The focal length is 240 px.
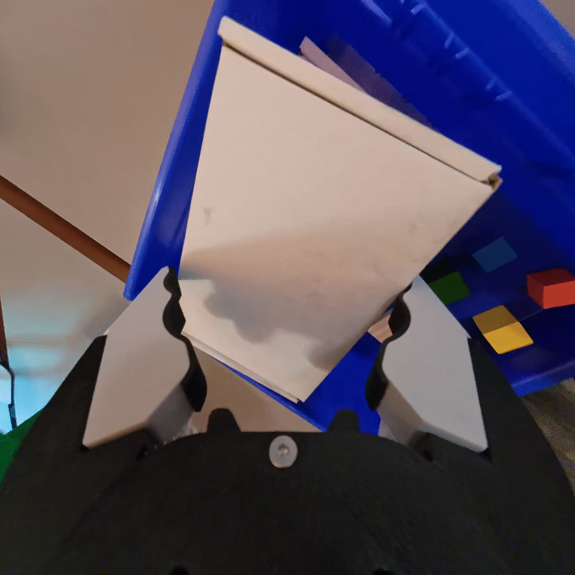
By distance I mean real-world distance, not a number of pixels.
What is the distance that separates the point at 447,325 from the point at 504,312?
0.528 ft

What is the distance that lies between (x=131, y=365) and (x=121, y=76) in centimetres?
24.2

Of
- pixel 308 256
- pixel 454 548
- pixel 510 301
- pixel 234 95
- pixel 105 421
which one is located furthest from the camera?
pixel 510 301

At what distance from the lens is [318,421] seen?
189 millimetres

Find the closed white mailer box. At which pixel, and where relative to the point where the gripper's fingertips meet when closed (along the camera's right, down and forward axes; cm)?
(314, 218), offset (1.1, -1.3, -5.6)

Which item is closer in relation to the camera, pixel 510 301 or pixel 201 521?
pixel 201 521

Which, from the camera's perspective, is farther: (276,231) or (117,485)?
(276,231)

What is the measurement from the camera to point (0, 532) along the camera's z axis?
4.3 cm

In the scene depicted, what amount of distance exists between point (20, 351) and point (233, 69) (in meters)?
0.670

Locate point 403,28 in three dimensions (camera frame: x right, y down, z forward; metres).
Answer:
(0.049, -0.109, 0.102)

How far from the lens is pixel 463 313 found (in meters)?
0.221

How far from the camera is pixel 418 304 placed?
0.098m

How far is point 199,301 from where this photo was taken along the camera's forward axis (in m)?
0.138

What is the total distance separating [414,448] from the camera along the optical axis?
0.062 meters

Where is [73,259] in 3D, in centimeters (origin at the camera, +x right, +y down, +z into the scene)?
(-26.9, -3.5, 30.3)

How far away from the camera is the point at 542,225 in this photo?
168 millimetres

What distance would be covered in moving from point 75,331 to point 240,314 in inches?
16.06

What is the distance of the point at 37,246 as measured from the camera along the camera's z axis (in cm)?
30.8
